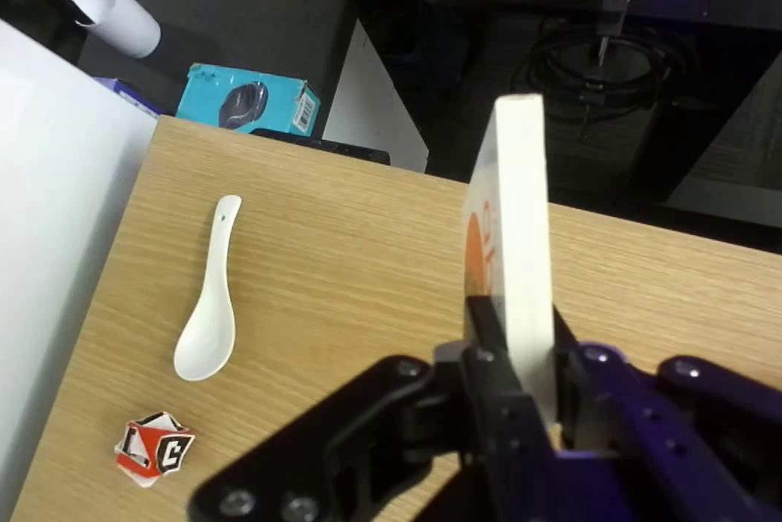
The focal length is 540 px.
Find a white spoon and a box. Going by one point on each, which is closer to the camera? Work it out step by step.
White spoon: pixel (206, 338), depth ~ 38.2 cm
Box: pixel (243, 100), depth ~ 62.4 cm
Depths: 38.2 < 62.4
Answer: white spoon
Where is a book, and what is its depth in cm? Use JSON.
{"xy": [505, 218], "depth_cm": 14.3}
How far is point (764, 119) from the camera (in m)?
1.109
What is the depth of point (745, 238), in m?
1.060
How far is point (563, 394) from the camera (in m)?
0.135
